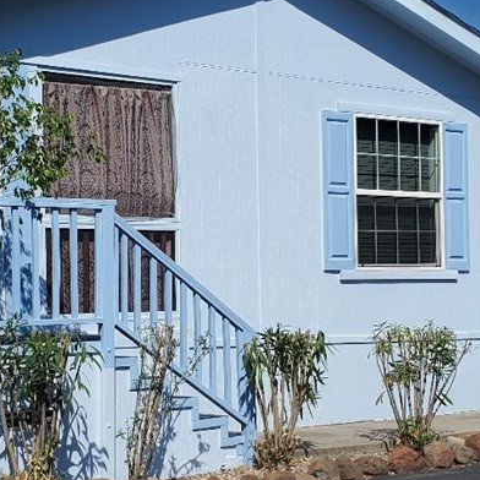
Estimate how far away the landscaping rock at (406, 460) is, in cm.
979.7
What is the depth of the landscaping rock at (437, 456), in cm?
996.1
